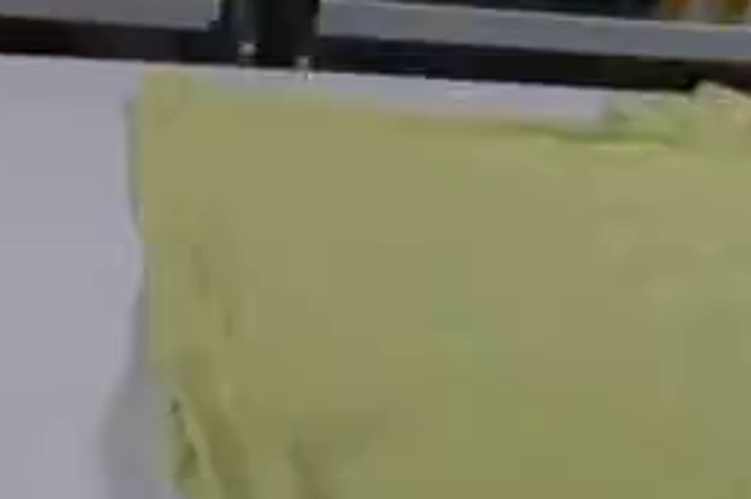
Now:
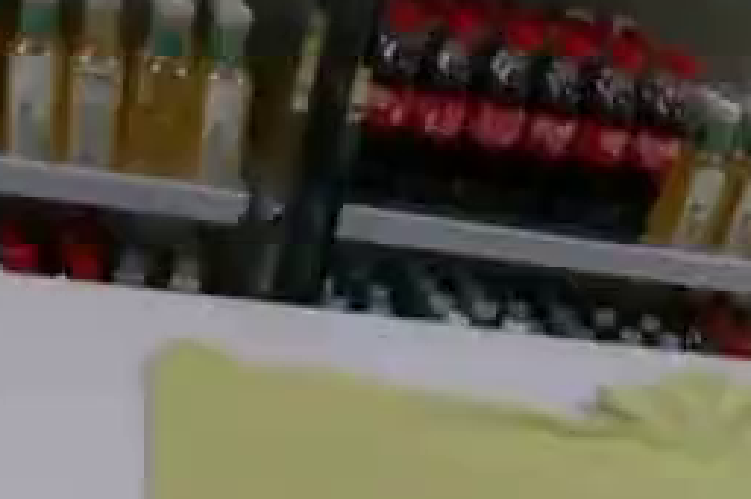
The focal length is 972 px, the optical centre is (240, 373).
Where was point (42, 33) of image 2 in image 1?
out of view
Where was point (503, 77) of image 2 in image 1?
out of view
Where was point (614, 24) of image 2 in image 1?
out of view
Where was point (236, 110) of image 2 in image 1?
out of view
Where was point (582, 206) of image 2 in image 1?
out of view
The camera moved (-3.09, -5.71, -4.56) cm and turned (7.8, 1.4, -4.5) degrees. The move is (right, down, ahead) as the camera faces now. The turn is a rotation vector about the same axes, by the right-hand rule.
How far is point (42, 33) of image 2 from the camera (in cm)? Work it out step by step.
In image 1: out of view, so can't triangulate
Depth by eye ≈ 105.2 cm
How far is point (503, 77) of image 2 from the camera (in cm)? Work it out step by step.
In image 1: out of view, so can't triangulate
Depth by eye ≈ 114.5 cm
